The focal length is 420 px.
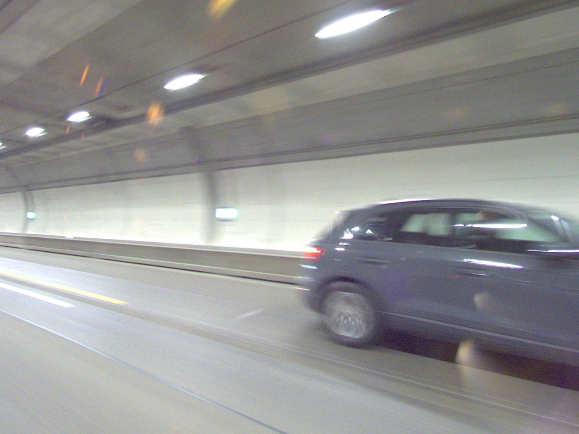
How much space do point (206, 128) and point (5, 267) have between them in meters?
7.86

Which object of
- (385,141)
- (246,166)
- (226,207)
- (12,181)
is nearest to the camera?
(385,141)

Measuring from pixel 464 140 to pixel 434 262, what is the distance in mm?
7688

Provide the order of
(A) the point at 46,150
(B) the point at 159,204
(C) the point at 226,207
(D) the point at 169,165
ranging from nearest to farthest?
1. (C) the point at 226,207
2. (D) the point at 169,165
3. (B) the point at 159,204
4. (A) the point at 46,150

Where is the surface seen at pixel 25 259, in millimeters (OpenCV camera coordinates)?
(-8978, 1398, 13675)

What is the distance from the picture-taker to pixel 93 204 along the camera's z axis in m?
23.0

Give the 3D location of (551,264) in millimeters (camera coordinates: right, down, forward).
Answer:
(2311, 406, 3839)

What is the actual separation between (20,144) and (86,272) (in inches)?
529

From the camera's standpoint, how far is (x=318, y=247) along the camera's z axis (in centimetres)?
482

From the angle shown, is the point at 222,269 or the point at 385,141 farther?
the point at 385,141

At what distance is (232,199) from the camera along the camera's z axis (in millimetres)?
16138

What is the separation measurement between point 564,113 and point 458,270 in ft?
24.6

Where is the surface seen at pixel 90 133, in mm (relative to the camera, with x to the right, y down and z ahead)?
(-8523, -3494, 17274)

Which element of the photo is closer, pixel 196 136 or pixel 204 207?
pixel 196 136

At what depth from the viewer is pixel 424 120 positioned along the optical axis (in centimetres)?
1105

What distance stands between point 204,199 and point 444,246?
13.9 meters

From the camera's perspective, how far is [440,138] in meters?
11.0

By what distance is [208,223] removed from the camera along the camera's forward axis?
668 inches

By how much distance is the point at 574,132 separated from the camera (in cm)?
938

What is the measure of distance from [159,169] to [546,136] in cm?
1460

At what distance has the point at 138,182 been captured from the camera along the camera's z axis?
64.8 feet

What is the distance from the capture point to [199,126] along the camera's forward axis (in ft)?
50.6

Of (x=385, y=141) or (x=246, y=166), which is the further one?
(x=246, y=166)
